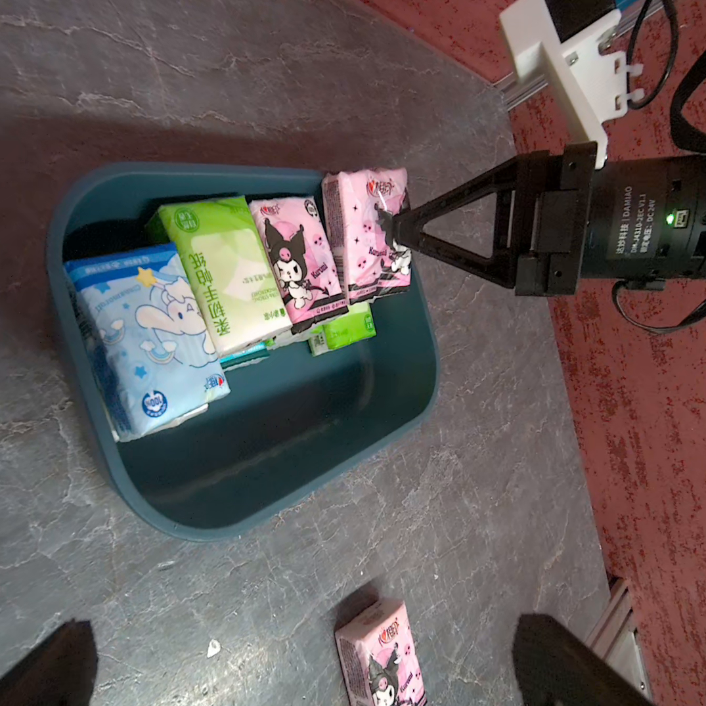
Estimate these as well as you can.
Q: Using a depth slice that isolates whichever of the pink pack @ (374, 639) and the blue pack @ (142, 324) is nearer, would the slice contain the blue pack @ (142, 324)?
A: yes
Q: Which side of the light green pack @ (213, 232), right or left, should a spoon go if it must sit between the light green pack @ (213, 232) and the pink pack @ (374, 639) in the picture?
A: right
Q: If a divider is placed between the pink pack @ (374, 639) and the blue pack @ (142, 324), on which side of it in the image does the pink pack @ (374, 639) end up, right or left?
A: right
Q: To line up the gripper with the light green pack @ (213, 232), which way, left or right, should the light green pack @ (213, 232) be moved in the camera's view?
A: right
